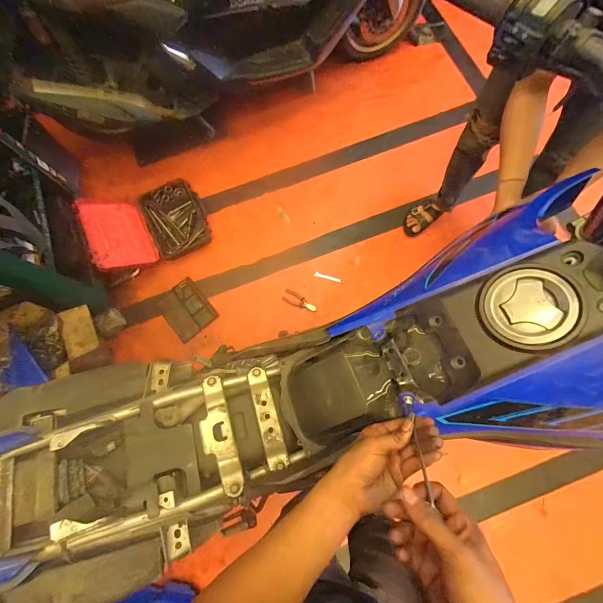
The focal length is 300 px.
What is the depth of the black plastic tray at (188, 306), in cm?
138.9
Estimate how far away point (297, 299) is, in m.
1.351
